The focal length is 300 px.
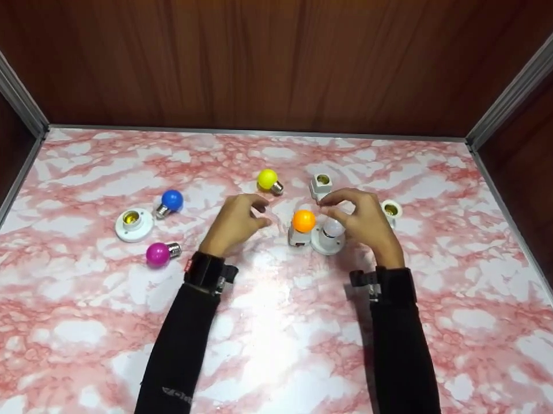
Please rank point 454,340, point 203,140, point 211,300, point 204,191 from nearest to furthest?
point 211,300 → point 454,340 → point 204,191 → point 203,140

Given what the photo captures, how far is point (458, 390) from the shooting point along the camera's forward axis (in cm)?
51.7

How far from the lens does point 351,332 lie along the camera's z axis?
550mm

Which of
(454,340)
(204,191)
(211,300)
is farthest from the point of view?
(204,191)

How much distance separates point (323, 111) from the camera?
81.1 centimetres

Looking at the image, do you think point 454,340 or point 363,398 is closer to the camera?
point 363,398

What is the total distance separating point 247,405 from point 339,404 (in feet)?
0.484

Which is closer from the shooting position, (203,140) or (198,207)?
(198,207)

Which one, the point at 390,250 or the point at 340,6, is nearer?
the point at 390,250

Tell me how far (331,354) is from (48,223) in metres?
0.606

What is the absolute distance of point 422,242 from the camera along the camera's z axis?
67.1 cm

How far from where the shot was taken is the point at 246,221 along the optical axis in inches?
20.25

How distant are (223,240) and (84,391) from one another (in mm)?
313

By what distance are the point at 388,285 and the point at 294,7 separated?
548 mm

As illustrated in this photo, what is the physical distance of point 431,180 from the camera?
776 mm

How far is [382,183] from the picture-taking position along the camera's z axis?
0.754 metres

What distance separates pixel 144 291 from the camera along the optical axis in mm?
550

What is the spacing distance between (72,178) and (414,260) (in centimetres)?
76.6

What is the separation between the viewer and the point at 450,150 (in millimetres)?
848

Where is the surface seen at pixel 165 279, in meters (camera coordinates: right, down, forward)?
(-0.210, 0.137, 0.565)

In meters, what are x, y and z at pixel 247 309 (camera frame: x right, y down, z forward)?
(-0.054, 0.188, 0.553)

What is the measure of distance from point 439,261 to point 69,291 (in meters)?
0.730

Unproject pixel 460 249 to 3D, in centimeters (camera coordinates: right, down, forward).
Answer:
(40.2, 9.3, 67.2)
